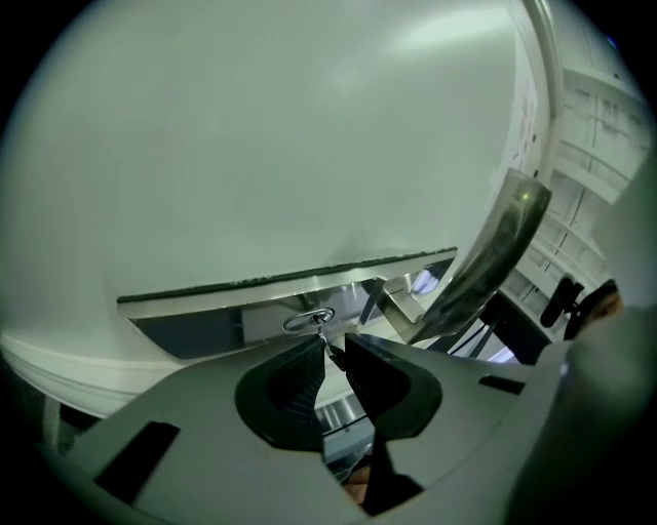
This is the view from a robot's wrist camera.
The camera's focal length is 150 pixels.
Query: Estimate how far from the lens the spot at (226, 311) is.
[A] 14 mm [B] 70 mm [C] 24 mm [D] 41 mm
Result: B
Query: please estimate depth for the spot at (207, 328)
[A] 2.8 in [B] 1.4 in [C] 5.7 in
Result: A
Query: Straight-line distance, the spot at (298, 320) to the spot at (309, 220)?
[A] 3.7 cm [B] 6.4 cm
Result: B
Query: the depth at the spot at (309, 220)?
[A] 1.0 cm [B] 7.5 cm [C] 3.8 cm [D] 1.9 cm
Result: B
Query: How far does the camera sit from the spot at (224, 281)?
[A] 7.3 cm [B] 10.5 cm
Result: A
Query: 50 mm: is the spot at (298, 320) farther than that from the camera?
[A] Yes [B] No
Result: A
